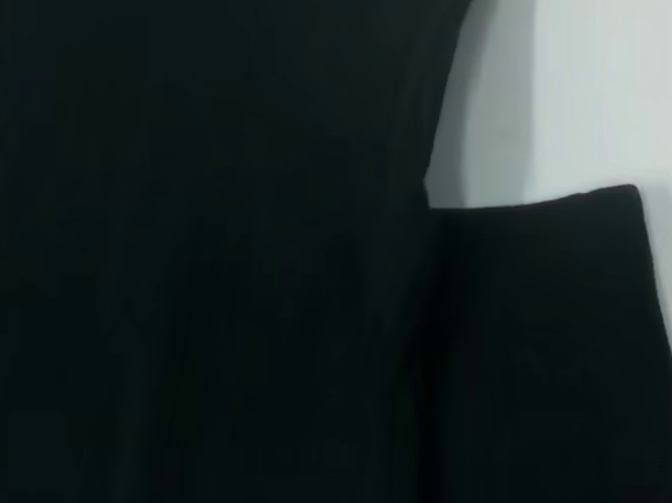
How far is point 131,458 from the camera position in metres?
0.262

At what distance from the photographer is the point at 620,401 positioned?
0.677ft

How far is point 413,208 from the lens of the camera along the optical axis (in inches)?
9.31

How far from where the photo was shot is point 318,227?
0.847 ft

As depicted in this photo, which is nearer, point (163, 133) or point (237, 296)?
point (237, 296)

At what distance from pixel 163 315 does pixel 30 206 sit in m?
0.079

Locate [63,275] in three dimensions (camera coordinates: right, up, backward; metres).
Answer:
(-0.091, -0.008, -0.300)

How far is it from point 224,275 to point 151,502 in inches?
2.68

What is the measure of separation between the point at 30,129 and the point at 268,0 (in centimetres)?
10.5

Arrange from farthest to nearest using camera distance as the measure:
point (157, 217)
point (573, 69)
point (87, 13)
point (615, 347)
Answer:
point (87, 13) → point (157, 217) → point (573, 69) → point (615, 347)

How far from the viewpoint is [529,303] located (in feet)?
0.732

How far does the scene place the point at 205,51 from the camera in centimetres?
30.3

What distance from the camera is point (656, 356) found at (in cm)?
20.6

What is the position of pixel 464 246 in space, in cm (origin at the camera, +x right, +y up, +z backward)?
(3.4, 0.1, -23.6)

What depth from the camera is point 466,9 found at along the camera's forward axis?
0.847ft

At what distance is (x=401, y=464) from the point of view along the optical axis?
8.75 inches

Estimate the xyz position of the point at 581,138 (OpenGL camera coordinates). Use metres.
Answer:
(0.065, 0.030, -0.233)

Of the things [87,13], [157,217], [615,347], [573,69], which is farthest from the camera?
[87,13]

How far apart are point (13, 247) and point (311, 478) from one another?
5.81 inches

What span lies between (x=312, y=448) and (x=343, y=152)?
0.283 ft

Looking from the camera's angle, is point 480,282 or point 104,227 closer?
point 480,282

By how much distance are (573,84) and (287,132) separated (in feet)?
0.287
